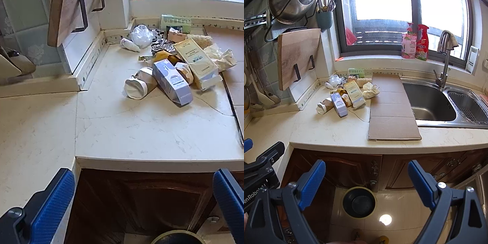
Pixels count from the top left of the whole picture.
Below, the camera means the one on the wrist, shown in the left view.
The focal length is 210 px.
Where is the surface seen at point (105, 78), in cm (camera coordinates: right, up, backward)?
(-4.3, 11.0, -51.5)

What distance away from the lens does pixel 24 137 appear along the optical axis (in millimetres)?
419

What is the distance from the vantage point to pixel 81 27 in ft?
1.44

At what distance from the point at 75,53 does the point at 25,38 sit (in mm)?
133

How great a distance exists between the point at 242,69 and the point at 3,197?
1.989 ft

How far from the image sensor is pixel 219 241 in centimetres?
79.5

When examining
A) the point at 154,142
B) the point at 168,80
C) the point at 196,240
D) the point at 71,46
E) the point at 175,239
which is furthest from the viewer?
the point at 175,239

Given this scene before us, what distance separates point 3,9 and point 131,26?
420 millimetres

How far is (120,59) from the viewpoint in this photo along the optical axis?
568mm

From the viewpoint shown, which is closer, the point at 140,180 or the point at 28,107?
the point at 140,180

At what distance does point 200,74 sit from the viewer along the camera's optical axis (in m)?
0.40

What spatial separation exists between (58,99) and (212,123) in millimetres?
350

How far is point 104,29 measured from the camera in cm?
64.6

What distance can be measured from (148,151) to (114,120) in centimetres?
9.9

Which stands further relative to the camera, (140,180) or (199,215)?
(199,215)

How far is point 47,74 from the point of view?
48.3 centimetres

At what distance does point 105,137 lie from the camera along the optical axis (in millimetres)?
383

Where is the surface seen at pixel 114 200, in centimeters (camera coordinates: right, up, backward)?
(-2.3, -21.8, -54.6)

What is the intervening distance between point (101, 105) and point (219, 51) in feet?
1.04

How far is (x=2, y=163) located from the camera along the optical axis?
379 mm

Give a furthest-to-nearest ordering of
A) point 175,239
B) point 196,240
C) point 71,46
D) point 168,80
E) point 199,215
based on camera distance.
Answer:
point 175,239 → point 196,240 → point 199,215 → point 71,46 → point 168,80

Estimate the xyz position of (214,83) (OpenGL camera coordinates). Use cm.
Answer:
(19.1, 7.9, -39.4)

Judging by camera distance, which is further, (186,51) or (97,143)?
(186,51)
